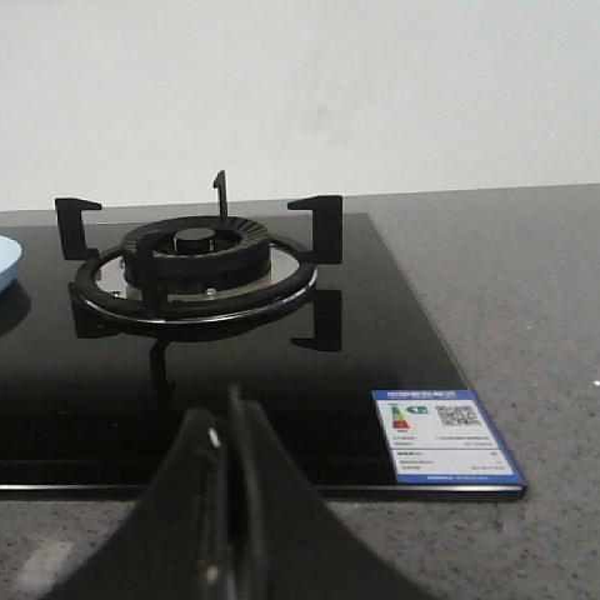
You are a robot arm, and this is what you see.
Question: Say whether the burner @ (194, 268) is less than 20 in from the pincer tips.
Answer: Yep

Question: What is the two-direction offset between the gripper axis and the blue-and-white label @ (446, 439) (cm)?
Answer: The sideways and vertical offset from the gripper's axis to the blue-and-white label @ (446, 439) is 9.3 cm right and 7.9 cm down.

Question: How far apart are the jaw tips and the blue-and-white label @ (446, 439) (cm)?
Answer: The distance separating the blue-and-white label @ (446, 439) from the fingertips is 17.2 cm.

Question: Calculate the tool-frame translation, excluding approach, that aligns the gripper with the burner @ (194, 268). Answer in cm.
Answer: To line the gripper up with the burner @ (194, 268) in its own frame, it should move 1.8 cm left and 6.1 cm down.

